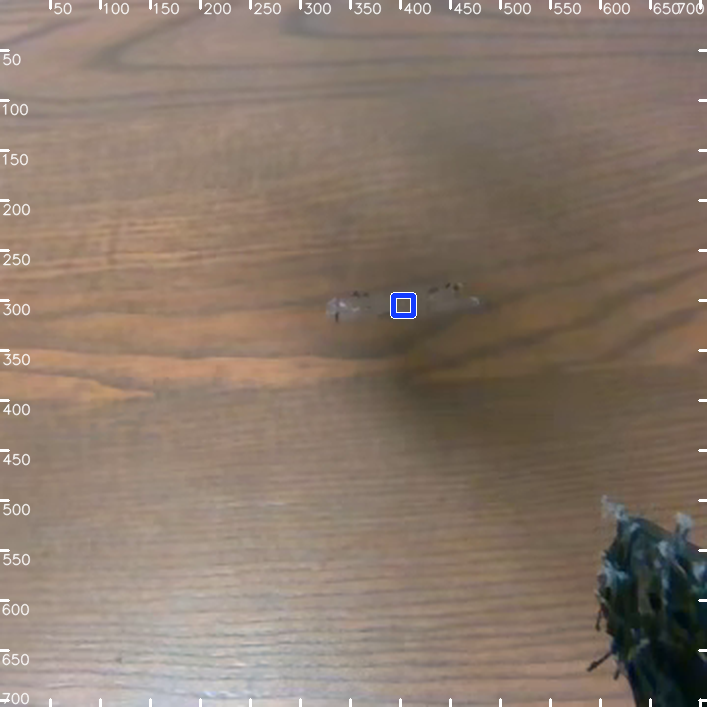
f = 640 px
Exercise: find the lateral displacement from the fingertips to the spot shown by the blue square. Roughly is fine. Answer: About 7 centimetres to the right, I think.
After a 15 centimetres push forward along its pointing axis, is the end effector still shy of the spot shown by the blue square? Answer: yes
